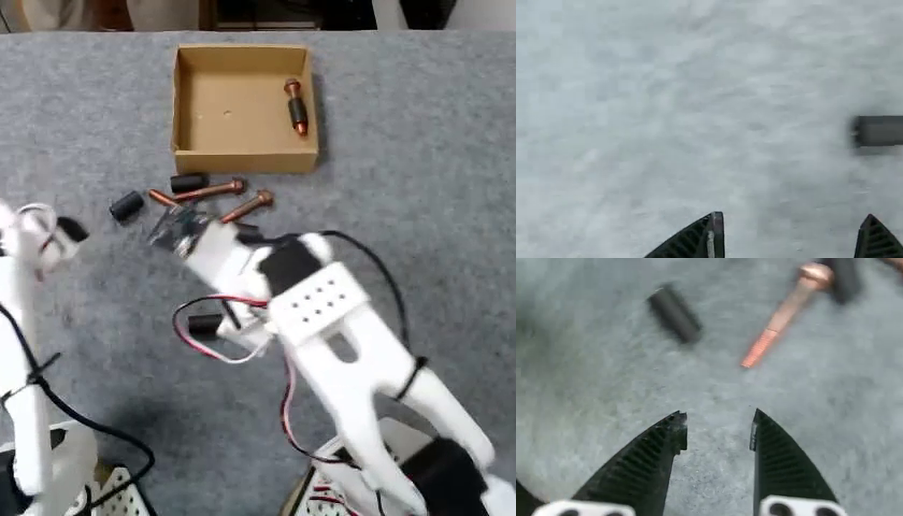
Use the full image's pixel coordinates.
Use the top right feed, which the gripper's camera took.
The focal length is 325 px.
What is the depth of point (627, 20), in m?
0.17
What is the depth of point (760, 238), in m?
0.20
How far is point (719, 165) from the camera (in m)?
0.19
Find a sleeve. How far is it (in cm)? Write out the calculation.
Location: (883, 130)
Edges: (883, 115), (883, 146)
Size in the image = 146 - 115 = 31 px
Physical size: about 1.8 cm
Distance from the camera = focal length * physical size / size in the image = 325 * 1.8 / 31 = 18.9 cm
